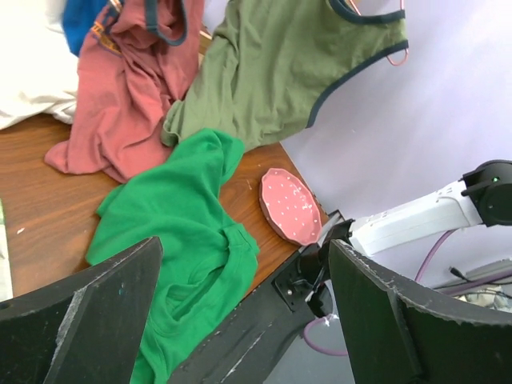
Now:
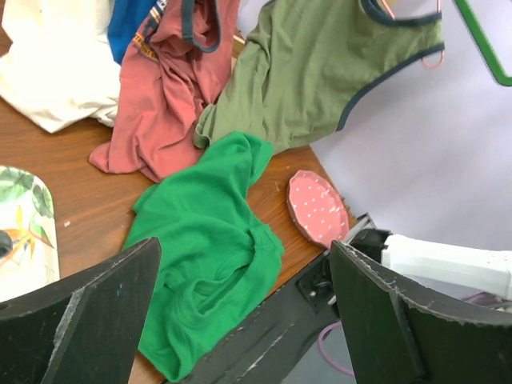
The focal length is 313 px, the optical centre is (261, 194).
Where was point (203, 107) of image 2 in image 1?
[170, 103]
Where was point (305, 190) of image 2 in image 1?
[277, 187]
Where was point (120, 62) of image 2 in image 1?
[77, 53]
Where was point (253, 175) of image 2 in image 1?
[225, 173]
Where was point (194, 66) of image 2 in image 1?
[159, 60]
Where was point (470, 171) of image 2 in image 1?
[434, 165]
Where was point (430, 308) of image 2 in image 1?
on the gripper
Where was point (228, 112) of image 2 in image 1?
[197, 108]
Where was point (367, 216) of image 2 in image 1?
[338, 212]
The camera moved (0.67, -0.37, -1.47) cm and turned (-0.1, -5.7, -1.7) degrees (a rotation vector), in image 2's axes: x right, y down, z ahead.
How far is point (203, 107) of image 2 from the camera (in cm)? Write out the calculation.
Match in image 1: (170, 103)
Lens distortion: small
With the camera's turn undone = (170, 103) rotated by (0.1, 5.7, 1.7) degrees = (206, 102)
Shift in y = 102 - 107 = -5 px, too small to triangulate
Depth by eye: about 58.9 cm
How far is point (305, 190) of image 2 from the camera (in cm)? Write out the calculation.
Match in image 1: (277, 187)
Lens distortion: small
With the camera's turn undone = (277, 187) rotated by (0.1, 5.7, 1.7) degrees = (309, 187)
Shift in x = 309 - 305 = 4 px, too small to triangulate
Depth by eye: about 74.0 cm
